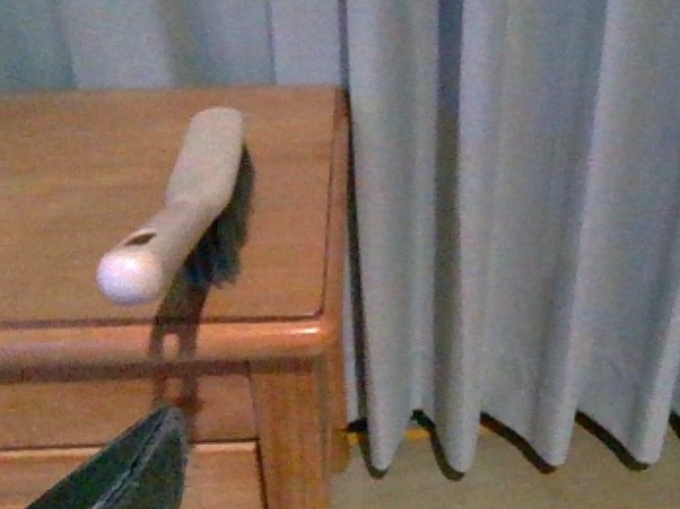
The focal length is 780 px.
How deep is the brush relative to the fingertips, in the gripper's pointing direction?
approximately 27.6 centimeters
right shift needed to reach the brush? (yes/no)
no
